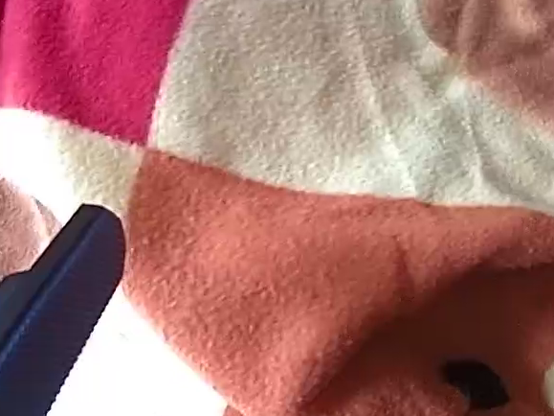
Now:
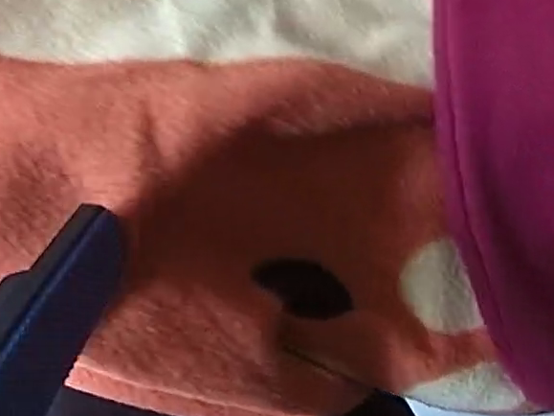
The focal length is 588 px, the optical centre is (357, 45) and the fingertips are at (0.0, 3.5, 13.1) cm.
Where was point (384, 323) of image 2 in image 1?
[529, 413]
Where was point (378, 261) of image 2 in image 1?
[532, 363]
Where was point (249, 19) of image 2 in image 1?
[462, 165]
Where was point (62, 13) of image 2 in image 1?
[298, 143]
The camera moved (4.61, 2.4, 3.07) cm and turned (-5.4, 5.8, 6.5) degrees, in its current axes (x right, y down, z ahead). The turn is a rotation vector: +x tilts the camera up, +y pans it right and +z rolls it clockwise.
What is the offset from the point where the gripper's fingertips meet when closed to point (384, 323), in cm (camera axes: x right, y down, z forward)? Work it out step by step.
Same point in image 1: (529, 413)
Lens distortion: too large to triangulate
Depth ≈ 14.7 cm
Right of the camera ≈ 0.7 cm
Down from the camera ≈ 7.5 cm
Offset = (right, down, depth) - fingertips = (0.7, 7.5, 14.7) - (0.0, 3.5, 13.1) = (0.7, 4.0, 1.6) cm
Would the fingertips close on that exact spot? no
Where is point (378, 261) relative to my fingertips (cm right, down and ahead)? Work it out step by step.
Same point in image 1: (532, 363)
Lens distortion: too large to triangulate
Depth ≈ 15.0 cm
Right of the camera ≈ 0.6 cm
Down from the camera ≈ 5.8 cm
Offset = (right, down, depth) - fingertips = (0.6, 5.8, 15.0) - (0.0, 3.5, 13.1) = (0.6, 2.3, 1.9) cm
Would the fingertips close on that exact spot? no
